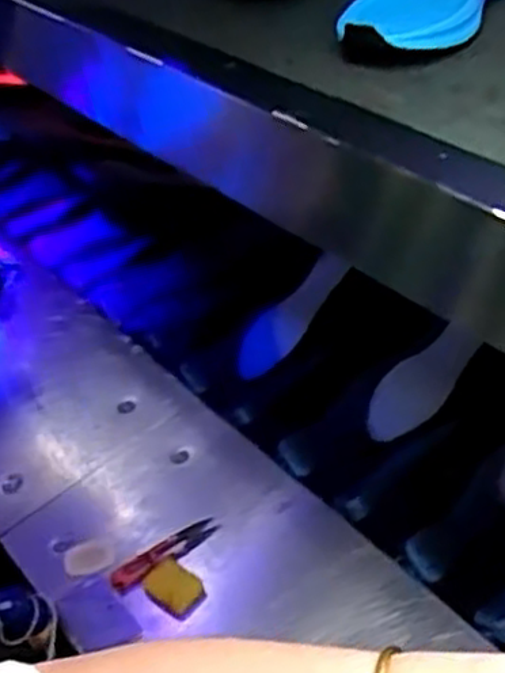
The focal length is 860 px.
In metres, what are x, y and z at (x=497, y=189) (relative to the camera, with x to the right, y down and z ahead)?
(0.131, -0.079, 0.446)

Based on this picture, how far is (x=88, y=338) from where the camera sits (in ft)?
3.659

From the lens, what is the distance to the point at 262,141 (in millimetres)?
587

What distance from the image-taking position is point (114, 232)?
1318 mm

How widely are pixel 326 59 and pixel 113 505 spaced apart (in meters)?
0.498

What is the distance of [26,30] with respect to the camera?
33.38 inches

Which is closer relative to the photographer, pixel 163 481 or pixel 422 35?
pixel 422 35

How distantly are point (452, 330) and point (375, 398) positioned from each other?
0.380 ft

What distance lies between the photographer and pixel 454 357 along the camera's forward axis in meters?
0.942

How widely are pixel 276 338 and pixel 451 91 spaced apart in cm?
55.2

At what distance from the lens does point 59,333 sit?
1137 millimetres

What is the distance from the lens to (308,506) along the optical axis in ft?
2.778

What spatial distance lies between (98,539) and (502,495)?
38.4cm

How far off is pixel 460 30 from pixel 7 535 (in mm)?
642

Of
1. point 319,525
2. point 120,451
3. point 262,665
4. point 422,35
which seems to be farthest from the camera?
point 120,451

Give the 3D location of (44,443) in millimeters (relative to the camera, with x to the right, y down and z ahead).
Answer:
(-222, 113, 995)

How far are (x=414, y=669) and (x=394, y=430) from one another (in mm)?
646

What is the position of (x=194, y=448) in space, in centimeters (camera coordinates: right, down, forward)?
(-5.7, 11.5, 93.4)

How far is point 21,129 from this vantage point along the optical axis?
149.2 cm

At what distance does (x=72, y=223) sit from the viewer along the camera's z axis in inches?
53.61

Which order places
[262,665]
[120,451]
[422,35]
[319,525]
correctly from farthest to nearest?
[120,451] → [319,525] → [422,35] → [262,665]

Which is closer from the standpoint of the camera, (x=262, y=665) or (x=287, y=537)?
(x=262, y=665)

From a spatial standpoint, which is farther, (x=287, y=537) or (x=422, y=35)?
(x=287, y=537)
